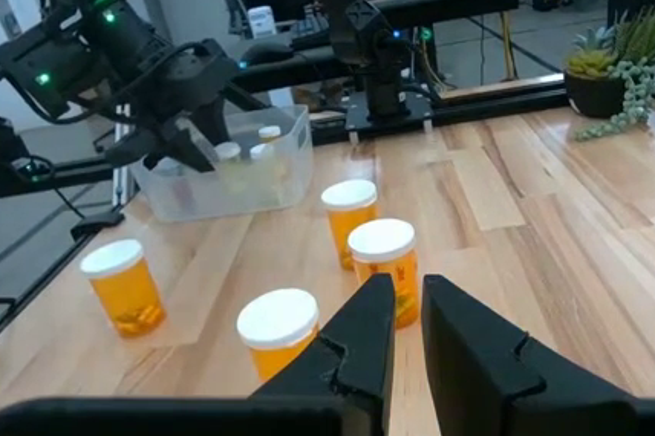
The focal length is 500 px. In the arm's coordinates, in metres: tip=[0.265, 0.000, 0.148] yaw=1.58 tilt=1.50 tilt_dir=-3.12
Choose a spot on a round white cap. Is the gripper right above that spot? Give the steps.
Round white cap: pixel (118, 256)
Spot straight below the gripper: below the picture
Offset right in the picture ~ -0.218 m
Offset up in the picture ~ 0.238 m
Picture right, in the arm's axes = (cos(yaw), sin(yaw)) = (cos(1.58), sin(1.58)) = (-0.009, 1.000)
Picture up, in the arm's axes = (-sin(yaw), cos(yaw)) = (-1.000, -0.009)
Move = offset right * picture right + offset up * picture up = -0.218 * (-0.009, 1.000) + 0.238 * (-1.000, -0.009) = (-0.236, -0.220) m
Goal = tip + move = (0.265, 0.000) + (-0.236, -0.220) = (0.029, -0.220) m
Length of the move = sqrt((-0.236)**2 + (-0.220)**2) = 0.323 m
Lined up (within 0.02 m)? 0.323 >= 0.02, so no
